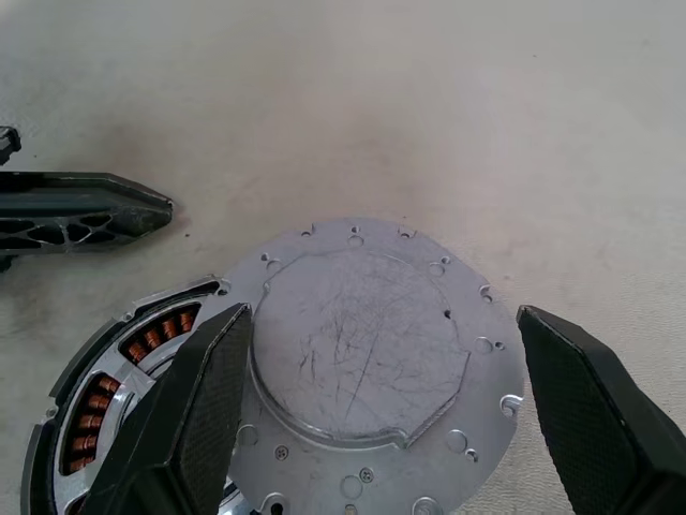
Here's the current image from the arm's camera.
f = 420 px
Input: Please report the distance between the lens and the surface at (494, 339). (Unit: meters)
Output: It's about 0.101 m away.
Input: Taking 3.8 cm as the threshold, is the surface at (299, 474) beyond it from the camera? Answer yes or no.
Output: Yes
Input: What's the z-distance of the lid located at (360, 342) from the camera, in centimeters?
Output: 9.9 cm.
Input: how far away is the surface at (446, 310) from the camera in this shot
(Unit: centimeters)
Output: About 10.4 cm.
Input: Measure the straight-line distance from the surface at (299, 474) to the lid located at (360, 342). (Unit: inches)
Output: Somewhere around 1.2 in.
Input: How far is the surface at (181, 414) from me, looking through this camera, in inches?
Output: It's 2.6 in away.
